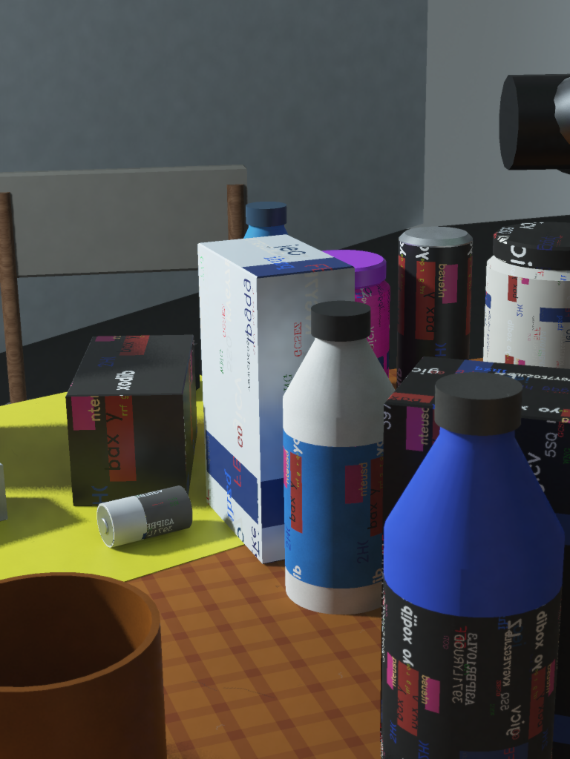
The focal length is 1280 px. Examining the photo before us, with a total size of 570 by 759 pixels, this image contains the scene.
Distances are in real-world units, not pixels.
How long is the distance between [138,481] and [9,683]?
0.947 ft

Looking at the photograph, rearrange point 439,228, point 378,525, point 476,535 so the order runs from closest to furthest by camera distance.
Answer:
point 476,535 < point 378,525 < point 439,228

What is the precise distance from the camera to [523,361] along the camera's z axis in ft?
2.631

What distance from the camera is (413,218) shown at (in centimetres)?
585.3

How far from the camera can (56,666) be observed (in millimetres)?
511

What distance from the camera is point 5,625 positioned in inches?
19.62

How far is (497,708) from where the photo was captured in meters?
0.447

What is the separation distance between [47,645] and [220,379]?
260 mm

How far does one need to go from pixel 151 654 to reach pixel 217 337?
308 millimetres

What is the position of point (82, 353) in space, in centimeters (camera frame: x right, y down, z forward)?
(-64.0, -8.3, 403.4)

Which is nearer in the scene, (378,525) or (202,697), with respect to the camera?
(202,697)

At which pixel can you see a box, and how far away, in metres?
(132, 417), 0.775 metres

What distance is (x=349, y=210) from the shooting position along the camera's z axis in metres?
5.433

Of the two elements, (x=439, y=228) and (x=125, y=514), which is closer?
(x=125, y=514)

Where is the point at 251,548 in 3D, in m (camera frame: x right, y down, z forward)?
(-0.019, 0.096, 0.726)

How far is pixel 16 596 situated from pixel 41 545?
248 millimetres

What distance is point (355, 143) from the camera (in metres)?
5.382

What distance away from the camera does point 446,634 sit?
1.445 feet

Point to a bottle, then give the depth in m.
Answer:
(471, 589), 0.433 m
